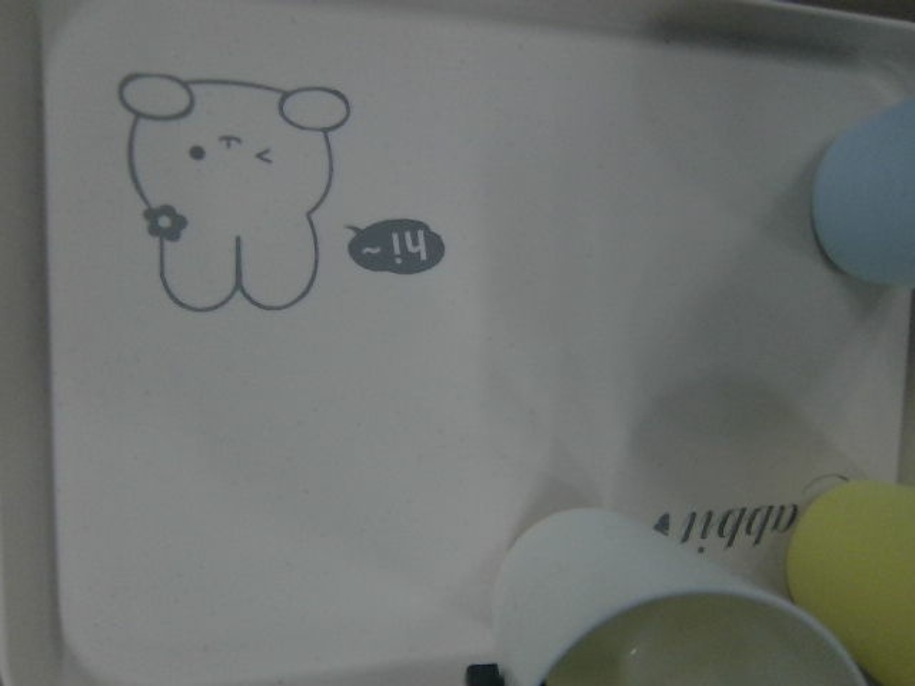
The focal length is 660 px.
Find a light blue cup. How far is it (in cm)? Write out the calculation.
Location: (865, 175)
Endpoints: (863, 122), (863, 279)
Size in the image = 279 - 122 = 157 px
True size ≈ 5.1 cm
Depth = focal length · true size / size in the image = 660 · 5.1 / 157 = 21.4 cm
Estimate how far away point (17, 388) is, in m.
0.169
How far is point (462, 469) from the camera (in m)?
0.205
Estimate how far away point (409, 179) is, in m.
0.193
